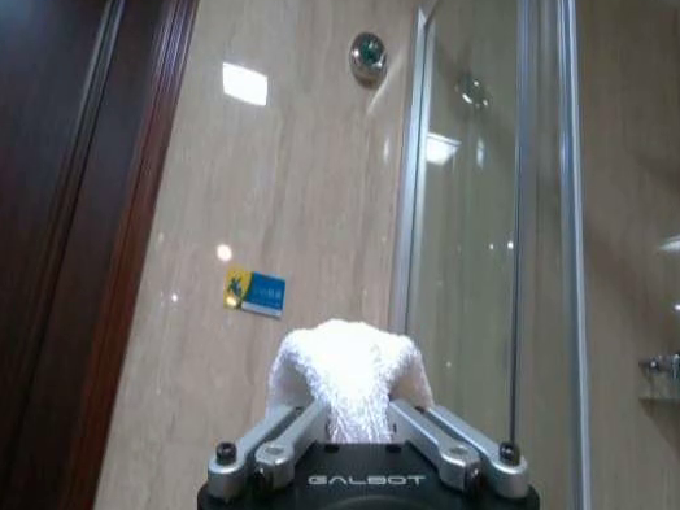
<question>closest to cam between the surface at (144, 31) and the surface at (536, 370)?</question>
<answer>The surface at (536, 370).</answer>
<question>closest to cam between the surface at (393, 476) and the surface at (152, 168)?</question>
<answer>The surface at (393, 476).</answer>
<question>closest to cam between the surface at (309, 138) and the surface at (556, 72)?</question>
<answer>The surface at (556, 72).</answer>
<question>Report the depth value at the surface at (461, 262).</question>
<answer>~78.6 centimetres.</answer>
